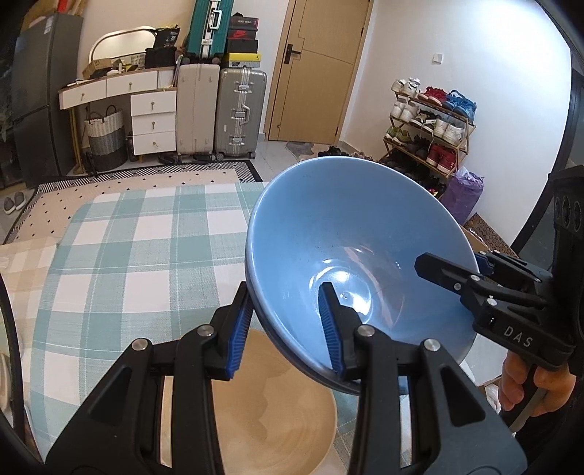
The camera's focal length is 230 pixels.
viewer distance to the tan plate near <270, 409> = 228 mm
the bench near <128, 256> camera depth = 395 mm
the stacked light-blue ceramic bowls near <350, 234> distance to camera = 199 mm
